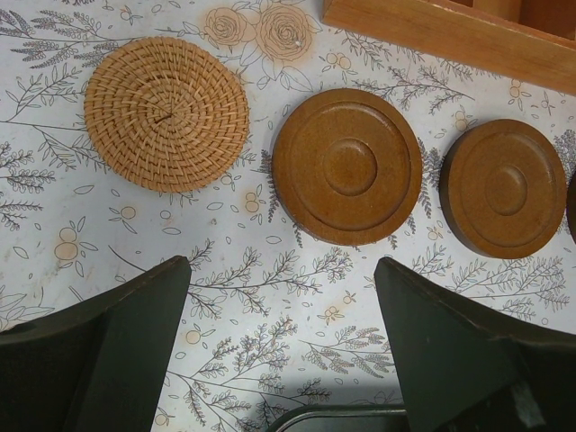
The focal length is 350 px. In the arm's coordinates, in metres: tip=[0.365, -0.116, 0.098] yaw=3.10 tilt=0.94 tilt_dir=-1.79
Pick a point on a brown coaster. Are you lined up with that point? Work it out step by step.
Brown coaster: at (346, 161)
Going straight down, the gripper lands at: (252, 254)
Error right in the picture ≈ 0.065 m
Error up in the picture ≈ 0.064 m
Picture right, in the arm's axes = (cos(yaw), sin(yaw)) = (cos(3.10), sin(3.10)) = (-0.999, 0.042)
Picture up, in the arm's axes = (-sin(yaw), cos(yaw)) = (-0.042, -0.999)
Move = error right * picture right + error up * picture up = 0.065 * (-0.999, 0.042) + 0.064 * (-0.042, -0.999) = (-0.068, -0.061) m
Target = tip + move = (0.365, -0.116) + (-0.068, -0.061) = (0.297, -0.177) m
Length of the move = sqrt((-0.068)^2 + (-0.061)^2) = 0.091 m
Lined up (within 0.02 m)? 0.091 >= 0.02, so no
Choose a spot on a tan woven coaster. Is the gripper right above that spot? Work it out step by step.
Tan woven coaster: at (166, 108)
Going straight down, the gripper lands at: (252, 254)
Error right in the picture ≈ -0.055 m
Error up in the picture ≈ 0.092 m
Picture right, in the arm's axes = (cos(yaw), sin(yaw)) = (cos(3.10), sin(3.10)) = (-0.999, 0.042)
Picture up, in the arm's axes = (-sin(yaw), cos(yaw)) = (-0.042, -0.999)
Move = error right * picture right + error up * picture up = -0.055 * (-0.999, 0.042) + 0.092 * (-0.042, -0.999) = (0.051, -0.094) m
Target = tip + move = (0.365, -0.116) + (0.051, -0.094) = (0.416, -0.210) m
Length of the move = sqrt(0.051^2 + (-0.094)^2) = 0.107 m
Lined up (within 0.02 m)? 0.107 >= 0.02, so no
